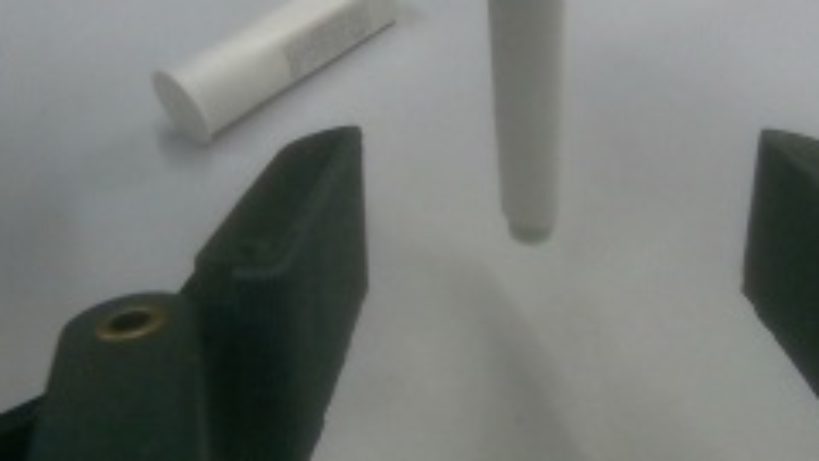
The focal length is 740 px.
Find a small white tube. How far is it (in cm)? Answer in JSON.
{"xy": [332, 18], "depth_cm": 25.9}
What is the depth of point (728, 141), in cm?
22.3
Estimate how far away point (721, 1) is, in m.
0.28
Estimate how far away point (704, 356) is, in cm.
17.1
